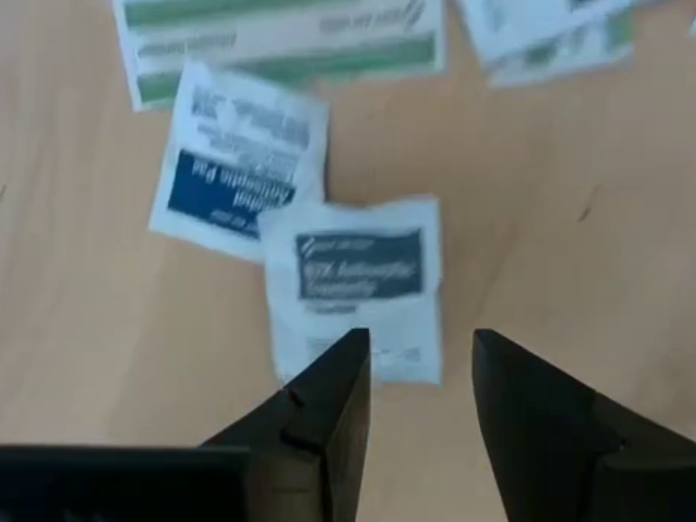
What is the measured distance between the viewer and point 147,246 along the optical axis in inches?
5.75

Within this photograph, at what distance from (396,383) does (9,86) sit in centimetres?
14.2

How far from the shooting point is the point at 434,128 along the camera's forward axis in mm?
130

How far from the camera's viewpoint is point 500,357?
8.7 centimetres

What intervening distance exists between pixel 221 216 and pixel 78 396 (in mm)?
79

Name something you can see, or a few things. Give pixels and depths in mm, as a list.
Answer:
- blue panel (219, 188): 139 mm

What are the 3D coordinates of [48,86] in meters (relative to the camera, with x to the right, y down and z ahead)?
(-0.085, -0.050, 0.140)

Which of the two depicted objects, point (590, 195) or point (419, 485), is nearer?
point (590, 195)

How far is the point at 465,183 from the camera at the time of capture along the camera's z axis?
0.13 meters

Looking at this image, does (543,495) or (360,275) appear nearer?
(543,495)

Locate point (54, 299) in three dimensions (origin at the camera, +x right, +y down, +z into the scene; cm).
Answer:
(-9.2, 1.2, 15.3)

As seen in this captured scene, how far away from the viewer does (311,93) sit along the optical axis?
13.2 cm

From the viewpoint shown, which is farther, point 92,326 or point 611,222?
point 92,326

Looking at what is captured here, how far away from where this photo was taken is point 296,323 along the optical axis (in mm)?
143

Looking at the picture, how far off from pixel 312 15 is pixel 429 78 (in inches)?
1.37

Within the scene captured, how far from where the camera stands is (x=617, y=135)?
0.410 feet

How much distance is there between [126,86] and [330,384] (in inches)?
4.20

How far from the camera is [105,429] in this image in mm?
161
